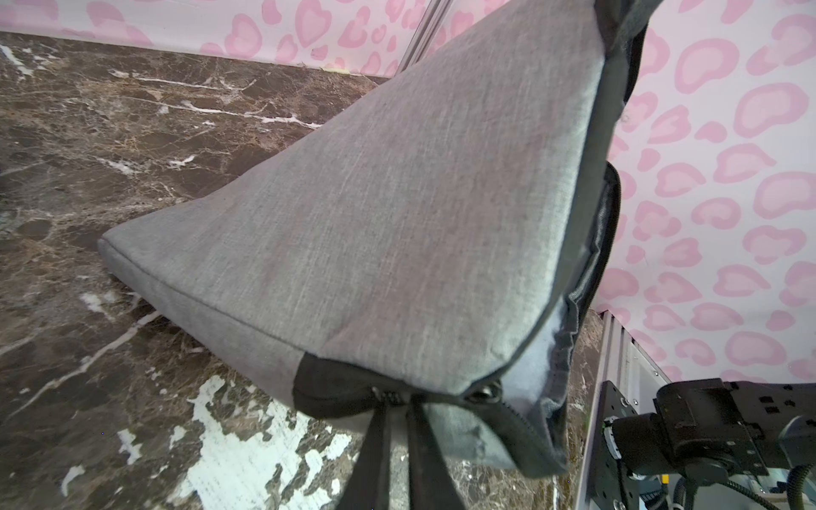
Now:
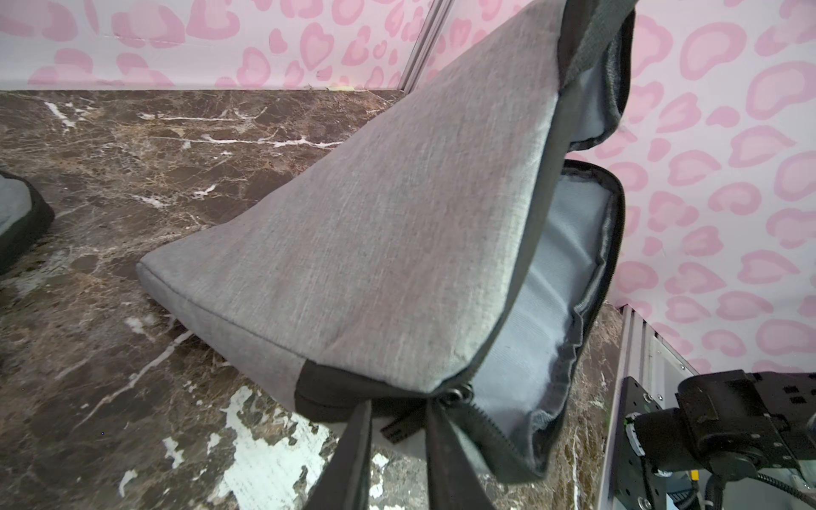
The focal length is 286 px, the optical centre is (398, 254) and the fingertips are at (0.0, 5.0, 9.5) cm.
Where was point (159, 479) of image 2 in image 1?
[111, 476]
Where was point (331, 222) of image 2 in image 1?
[332, 197]
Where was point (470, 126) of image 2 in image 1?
[498, 92]
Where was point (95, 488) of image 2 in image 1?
[32, 486]
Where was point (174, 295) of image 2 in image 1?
[144, 276]
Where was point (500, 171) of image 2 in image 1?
[539, 142]
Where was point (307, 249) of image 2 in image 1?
[303, 227]
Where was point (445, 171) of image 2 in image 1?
[469, 142]
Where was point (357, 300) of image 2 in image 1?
[365, 286]
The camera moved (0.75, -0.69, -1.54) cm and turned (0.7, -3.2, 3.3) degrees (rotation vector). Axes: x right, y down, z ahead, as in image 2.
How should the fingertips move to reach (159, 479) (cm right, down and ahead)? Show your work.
In image 1: (111, 476)
Lens distortion: small
Corrected for the turn = (111, 476) rotated by (-0.7, 3.2, -3.3) degrees = (151, 485)
Shift in x = 151 - 159 = -8 px, too small to triangulate
Depth ≈ 19.1 cm
Right of the camera ≈ -16.0 cm
Down from the camera ≈ 14.2 cm
From the fingertips = (right, down, depth) - fingertips = (-16.0, 14.2, 19.1) - (0.0, 5.0, 9.5) = (-16.0, 9.2, 9.6) cm
Is that point where the fingertips would close? no
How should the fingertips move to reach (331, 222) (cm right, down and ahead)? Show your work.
In image 1: (332, 197)
Lens distortion: small
Corrected for the turn = (332, 197) rotated by (-0.7, 3.2, -3.3) degrees = (346, 205)
Shift in y = 205 - 222 = -17 px
Pixels from centre = 205 - 254 = -49 px
Depth = (focal length · move down - pixels from centre · move ahead) / shift = (286 · (-0.69) - (-49) · (-1.54)) / (-17) = (-197.34 - 75.46) / (-17) = -272.8 / (-17) = 16.0 cm
Right of the camera = (x - centre x) · depth / focal length = (331 - 398) · 16.0 / 286 = -3.7 cm
Down from the camera = (y - centre y) · depth / focal length = (222 - 254) · 16.0 / 286 = -1.8 cm
From the fingertips = (right, down, depth) - fingertips = (-3.7, -1.8, 16.0) - (0.0, 5.0, 9.5) = (-3.7, -6.8, 6.5) cm
Is that point where the fingertips would close? no
